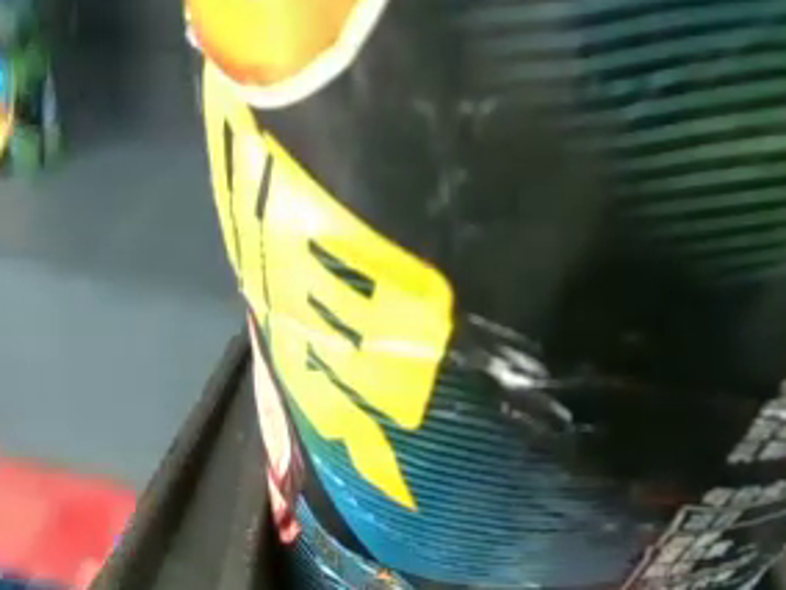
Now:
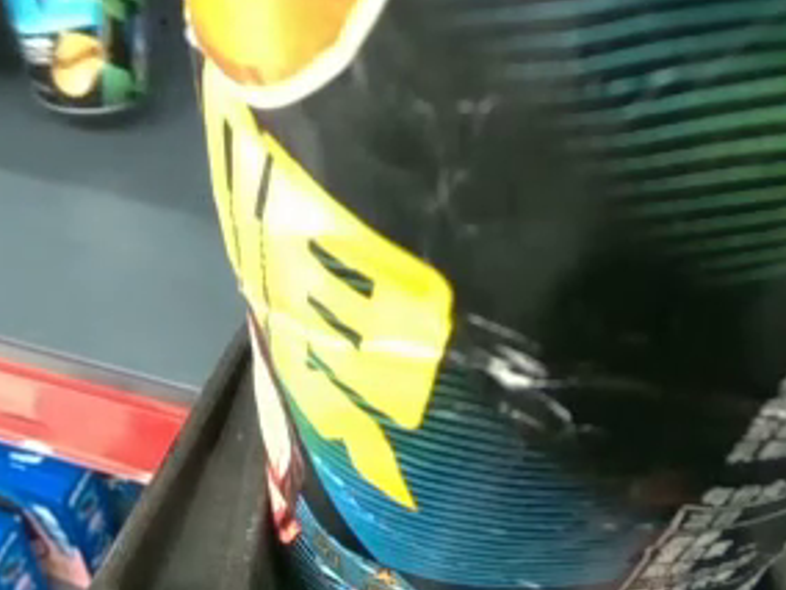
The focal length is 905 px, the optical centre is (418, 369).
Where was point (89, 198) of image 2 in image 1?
out of view
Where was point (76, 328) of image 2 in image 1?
out of view
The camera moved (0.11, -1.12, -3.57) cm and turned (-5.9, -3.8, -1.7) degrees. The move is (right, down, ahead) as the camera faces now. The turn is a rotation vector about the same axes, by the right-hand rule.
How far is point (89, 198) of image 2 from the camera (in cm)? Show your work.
Match in image 1: out of view, so can't triangulate
Estimated depth ≈ 50.9 cm
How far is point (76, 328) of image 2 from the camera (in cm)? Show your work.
Match in image 1: out of view, so can't triangulate
Estimated depth ≈ 44.6 cm
